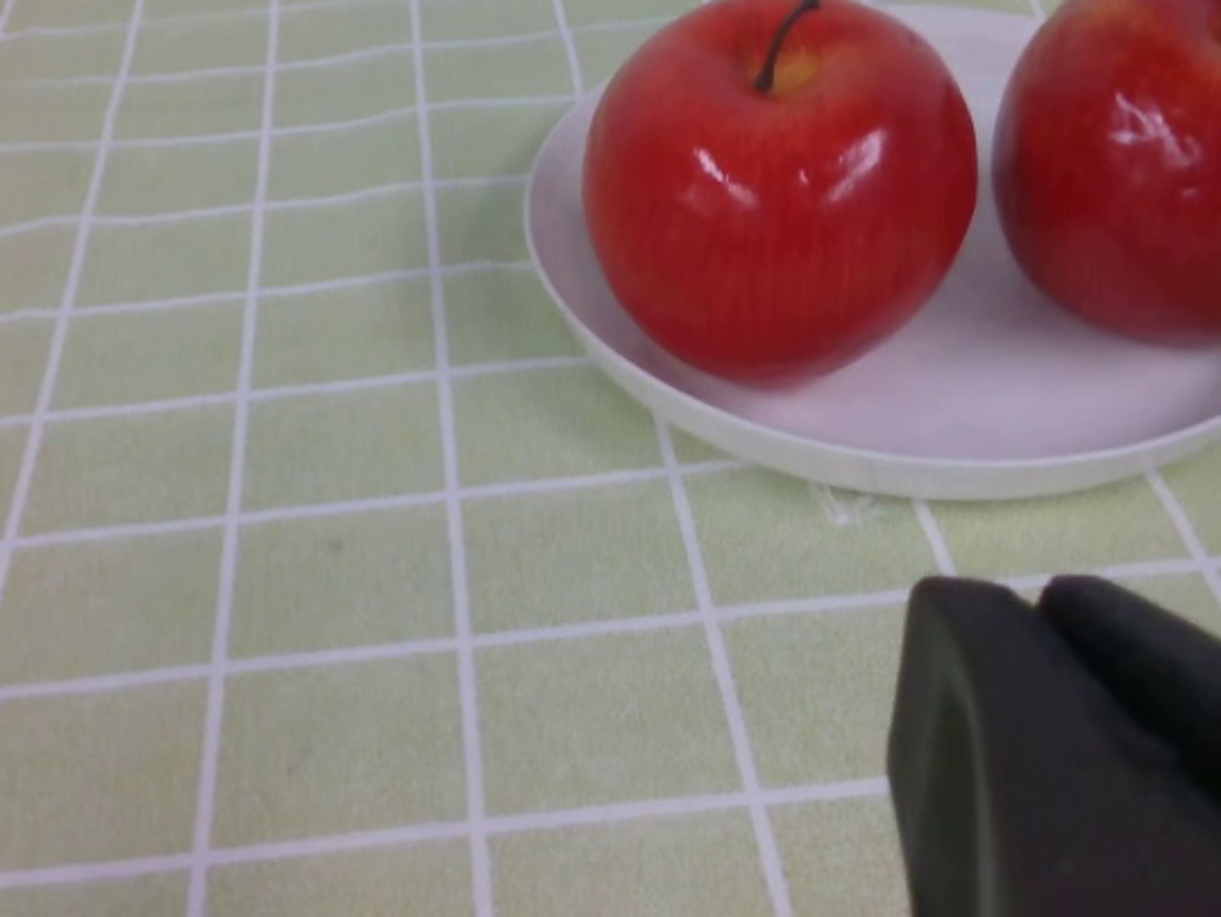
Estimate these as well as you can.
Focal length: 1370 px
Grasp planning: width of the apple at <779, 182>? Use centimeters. 8.1 centimeters.
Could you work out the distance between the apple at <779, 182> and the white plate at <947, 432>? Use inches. 2.9 inches.
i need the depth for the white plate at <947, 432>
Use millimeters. 297 millimeters.
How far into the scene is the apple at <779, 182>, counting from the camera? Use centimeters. 26.2 centimeters.
